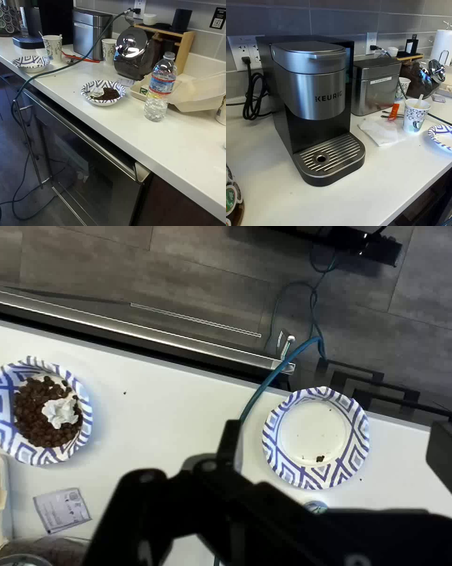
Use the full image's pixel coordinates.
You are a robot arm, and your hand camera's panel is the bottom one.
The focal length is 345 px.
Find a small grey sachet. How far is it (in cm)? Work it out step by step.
Location: (62, 510)
Edges: (39, 516), (84, 501)
Apparent span = sqrt((84 - 39)^2 + (516 - 501)^2) = 47 px
True span: about 7.9 cm
Depth = focal length * true span / apparent span = 345 * 7.9 / 47 = 58.0 cm
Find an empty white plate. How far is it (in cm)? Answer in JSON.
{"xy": [311, 429], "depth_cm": 51.4}
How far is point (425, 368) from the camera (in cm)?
137.2
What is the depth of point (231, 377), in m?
0.529
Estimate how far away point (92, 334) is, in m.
0.519
